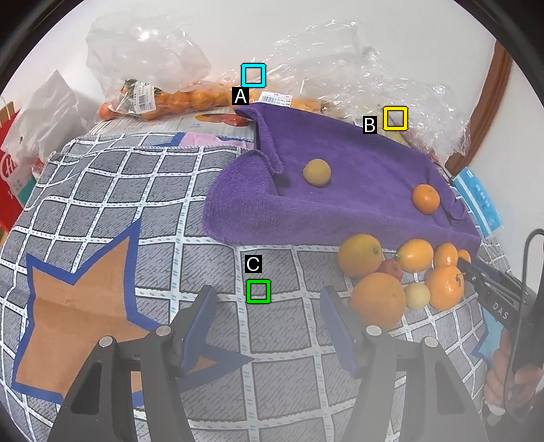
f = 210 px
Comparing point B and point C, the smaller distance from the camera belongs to point C.
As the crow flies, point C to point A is 342 millimetres.
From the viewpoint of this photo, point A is 278 millimetres away.
